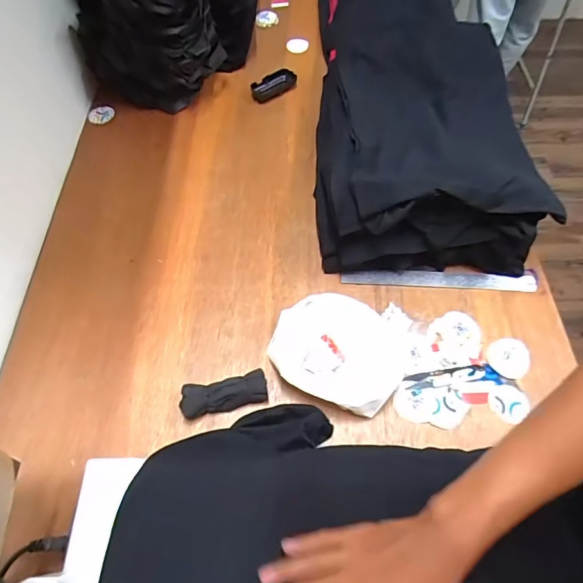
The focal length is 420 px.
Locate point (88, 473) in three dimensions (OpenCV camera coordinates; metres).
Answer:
(-0.250, 0.224, 0.518)

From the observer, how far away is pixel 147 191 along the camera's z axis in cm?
80.8

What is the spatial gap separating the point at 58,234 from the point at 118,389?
1.139 ft

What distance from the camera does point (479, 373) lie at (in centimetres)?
64.2

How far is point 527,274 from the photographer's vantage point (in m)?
0.735

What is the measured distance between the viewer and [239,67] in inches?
39.63

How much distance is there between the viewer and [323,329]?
0.666 meters

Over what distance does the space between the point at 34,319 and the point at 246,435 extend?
42.2 centimetres

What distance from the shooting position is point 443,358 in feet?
2.155

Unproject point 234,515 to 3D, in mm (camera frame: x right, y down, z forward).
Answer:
(-67, 261, 490)

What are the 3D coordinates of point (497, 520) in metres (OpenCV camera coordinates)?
(0.184, 0.204, 0.377)

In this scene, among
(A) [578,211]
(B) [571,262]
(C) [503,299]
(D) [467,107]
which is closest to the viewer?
(C) [503,299]

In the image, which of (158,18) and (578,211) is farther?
(578,211)

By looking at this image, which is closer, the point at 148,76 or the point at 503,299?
the point at 503,299

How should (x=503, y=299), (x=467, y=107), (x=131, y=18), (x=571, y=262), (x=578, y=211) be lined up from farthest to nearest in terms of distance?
(x=578, y=211) → (x=571, y=262) → (x=467, y=107) → (x=131, y=18) → (x=503, y=299)

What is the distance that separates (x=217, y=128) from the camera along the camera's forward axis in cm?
90.5

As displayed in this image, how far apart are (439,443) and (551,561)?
0.218m

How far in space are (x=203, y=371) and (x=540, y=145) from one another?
80.98 inches

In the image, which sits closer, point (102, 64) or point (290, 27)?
point (102, 64)

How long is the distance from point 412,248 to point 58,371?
591 millimetres

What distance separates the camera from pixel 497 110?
1.061 meters

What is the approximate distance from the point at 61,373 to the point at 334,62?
82.0 cm

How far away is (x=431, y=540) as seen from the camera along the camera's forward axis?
1.251ft
